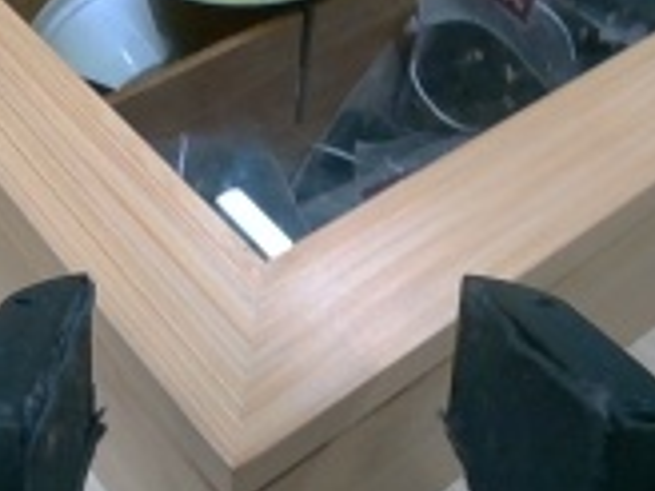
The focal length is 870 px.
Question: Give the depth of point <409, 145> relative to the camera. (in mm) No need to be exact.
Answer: 202 millimetres.

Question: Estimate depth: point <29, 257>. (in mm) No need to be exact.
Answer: 138 millimetres.

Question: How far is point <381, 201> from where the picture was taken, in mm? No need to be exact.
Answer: 136 millimetres.

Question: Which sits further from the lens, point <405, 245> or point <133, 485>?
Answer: Point <133, 485>.

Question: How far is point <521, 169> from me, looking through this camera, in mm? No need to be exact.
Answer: 144 millimetres.

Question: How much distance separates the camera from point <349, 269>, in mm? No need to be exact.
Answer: 127 millimetres.

